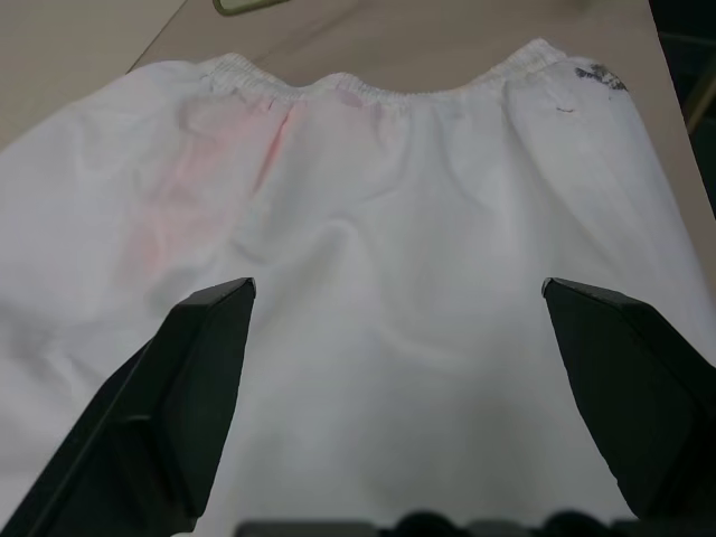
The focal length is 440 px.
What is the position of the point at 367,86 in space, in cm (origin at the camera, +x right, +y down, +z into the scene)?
(0.5, -11.4, 27.0)

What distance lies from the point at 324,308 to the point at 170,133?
0.577 feet

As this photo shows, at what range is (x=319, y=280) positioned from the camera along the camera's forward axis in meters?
0.19

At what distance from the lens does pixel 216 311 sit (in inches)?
3.17

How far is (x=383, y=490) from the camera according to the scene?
13.9cm

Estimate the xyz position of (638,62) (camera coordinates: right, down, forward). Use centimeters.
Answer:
(16.9, -12.8, 26.4)

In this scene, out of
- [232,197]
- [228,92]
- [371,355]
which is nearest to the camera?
[371,355]

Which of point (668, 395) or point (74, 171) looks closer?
point (668, 395)

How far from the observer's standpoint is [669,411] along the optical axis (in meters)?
0.07

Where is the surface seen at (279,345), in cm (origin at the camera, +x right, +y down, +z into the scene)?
(-3.1, 2.8, 17.1)

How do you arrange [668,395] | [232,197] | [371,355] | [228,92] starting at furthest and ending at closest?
[228,92], [232,197], [371,355], [668,395]

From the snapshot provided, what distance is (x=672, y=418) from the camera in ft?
0.21

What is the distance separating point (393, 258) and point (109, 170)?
0.19 metres

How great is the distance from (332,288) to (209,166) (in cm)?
12.0

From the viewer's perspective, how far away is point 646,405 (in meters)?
0.07

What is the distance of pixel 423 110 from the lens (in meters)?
0.24

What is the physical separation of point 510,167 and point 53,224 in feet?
0.81

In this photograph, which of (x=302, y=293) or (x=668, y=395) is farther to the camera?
(x=302, y=293)

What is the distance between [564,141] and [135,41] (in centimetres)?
36.3

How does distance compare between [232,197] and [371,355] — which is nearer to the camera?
[371,355]

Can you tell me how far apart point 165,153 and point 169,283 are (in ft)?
0.34

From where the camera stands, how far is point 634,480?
7.1 centimetres

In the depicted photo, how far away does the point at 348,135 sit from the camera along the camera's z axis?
0.797 feet
